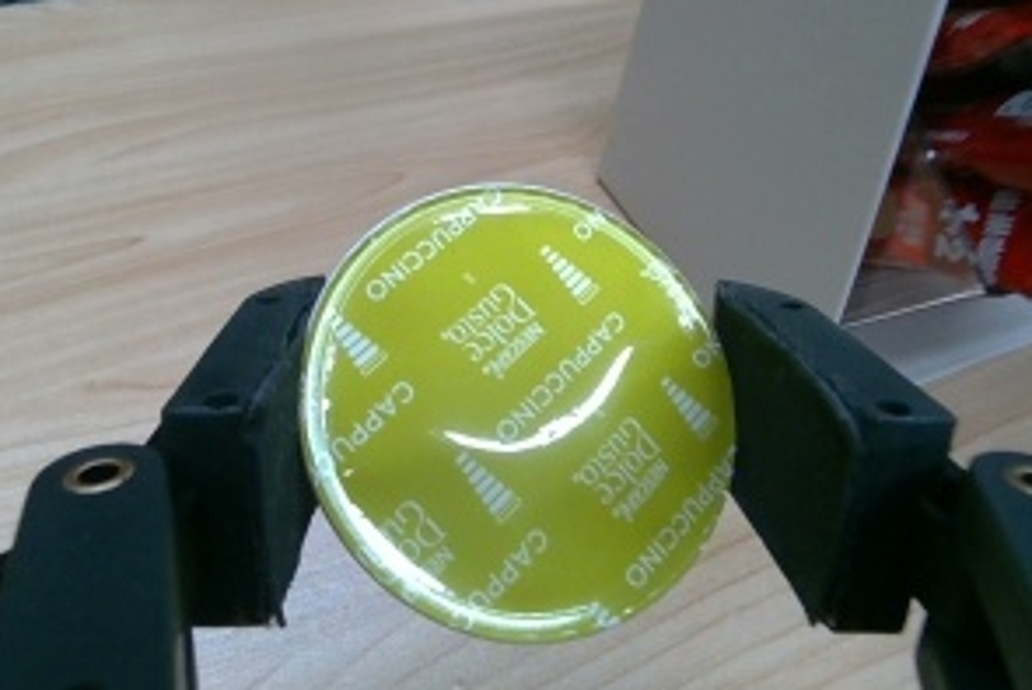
the round coffee capsule distance to camera (millimeters) ... 75
the round coffee capsule width (millimeters) ... 46
